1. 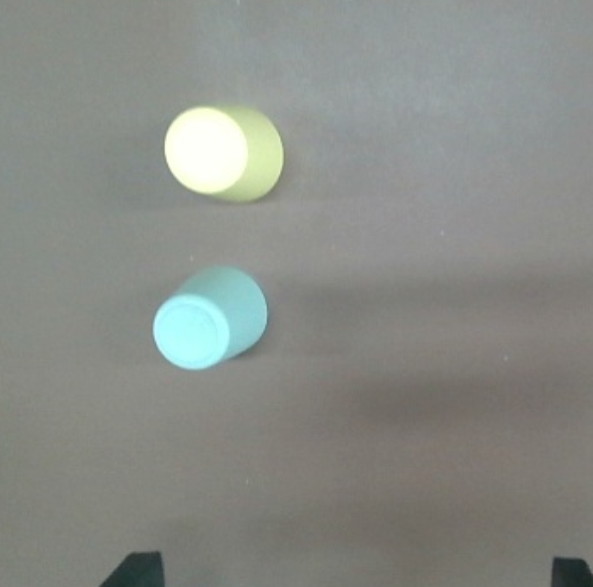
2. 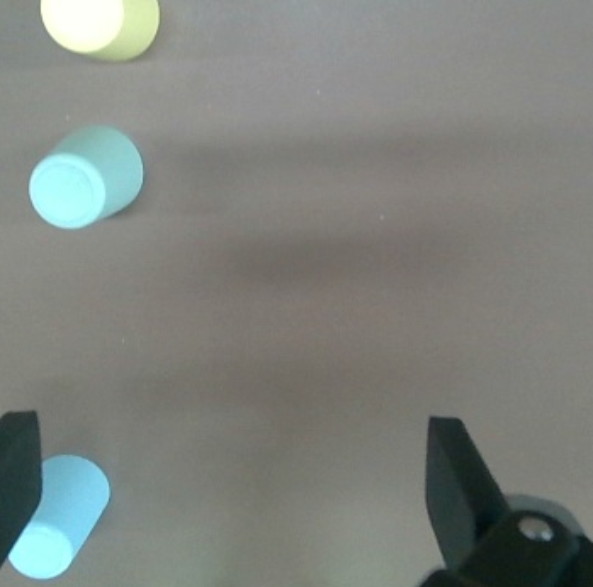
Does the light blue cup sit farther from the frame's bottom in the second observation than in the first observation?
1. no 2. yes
2
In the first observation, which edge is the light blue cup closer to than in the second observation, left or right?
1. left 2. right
2
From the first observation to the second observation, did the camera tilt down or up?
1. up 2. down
2
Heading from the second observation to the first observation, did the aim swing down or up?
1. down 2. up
2
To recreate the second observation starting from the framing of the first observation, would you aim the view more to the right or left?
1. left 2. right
2
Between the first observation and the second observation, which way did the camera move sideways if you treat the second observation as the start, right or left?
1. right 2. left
2
